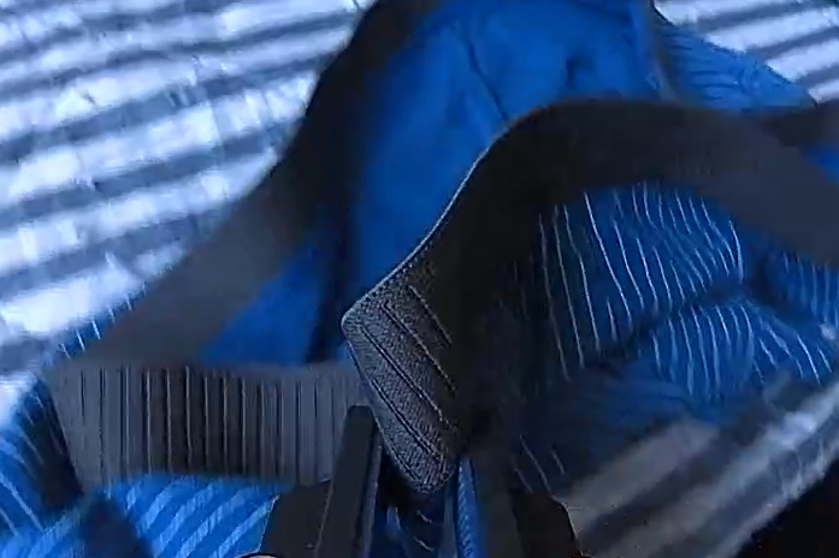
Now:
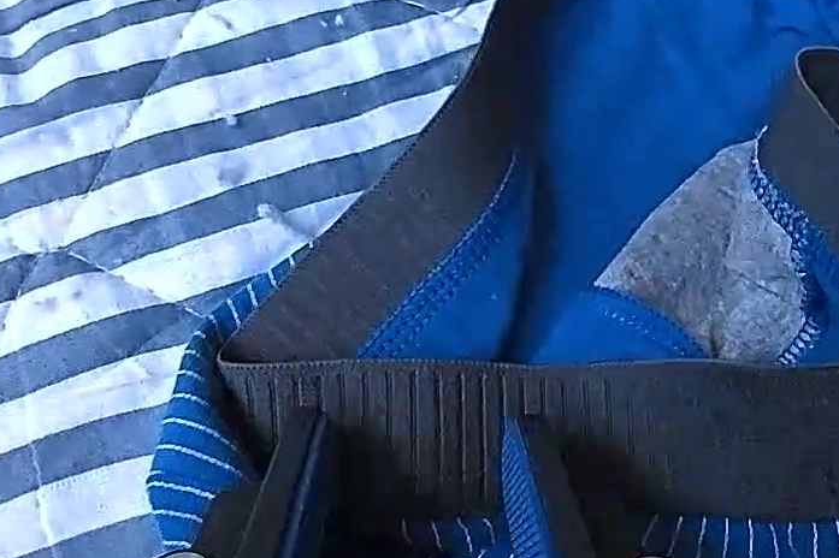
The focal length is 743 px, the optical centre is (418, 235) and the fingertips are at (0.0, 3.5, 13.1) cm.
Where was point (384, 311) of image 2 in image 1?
[203, 339]
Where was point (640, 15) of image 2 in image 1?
[453, 79]
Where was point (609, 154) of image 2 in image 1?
[412, 202]
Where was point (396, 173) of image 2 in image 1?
[222, 228]
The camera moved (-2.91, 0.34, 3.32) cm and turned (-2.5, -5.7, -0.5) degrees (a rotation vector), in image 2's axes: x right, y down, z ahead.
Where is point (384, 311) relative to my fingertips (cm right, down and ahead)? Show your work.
Same point in image 1: (203, 339)
Lens distortion: too large to triangulate
Depth by eye: about 14.6 cm
Right of the camera = (x - centre x) * depth / focal length = (384 - 418) * 14.6 / 743 = -0.7 cm
Down from the camera = (y - centre y) * depth / focal length = (311 - 235) * 14.6 / 743 = 1.5 cm
From the fingertips = (right, down, depth) - fingertips = (-0.7, 1.5, 14.6) - (0.0, 3.5, 13.1) = (-0.7, -2.0, 1.5) cm
If I closed now, would that point be between the fingertips? no
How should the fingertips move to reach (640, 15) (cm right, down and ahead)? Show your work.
Same point in image 1: (453, 79)
Lens distortion: too large to triangulate
Depth by eye: about 20.6 cm
Right of the camera: about 6.6 cm
Down from the camera: about -6.5 cm
From the fingertips = (right, down, depth) - fingertips = (6.6, -6.5, 20.6) - (0.0, 3.5, 13.1) = (6.6, -10.0, 7.5) cm
If I closed now, would that point be between the fingertips? no
